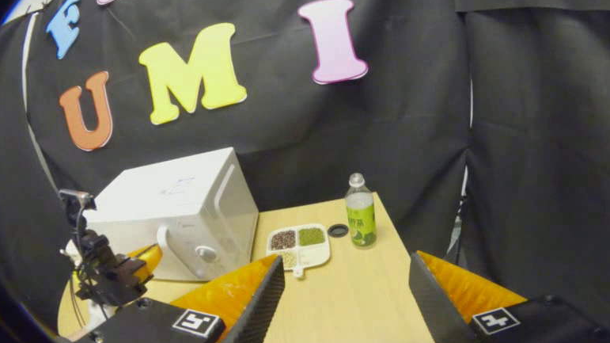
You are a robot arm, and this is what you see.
Prompt: Which is farther away in this picture, pixel (157, 121) or pixel (467, 244)? Use a full sentence.
Response: In terms of distance to the camera, between pixel (157, 121) and pixel (467, 244) the larger belongs to pixel (467, 244).

Prompt: Estimate, in the real 3D scene, the distance from pixel (213, 125) to pixel (236, 202). Use a full sentence.
Response: Measured in 3D, the distance from pixel (213, 125) to pixel (236, 202) is 33.3 centimetres.

Prompt: I want to know how far pixel (221, 60) is from the camera. Tell me briefly.
Response: The camera depth at pixel (221, 60) is 69.0 centimetres.

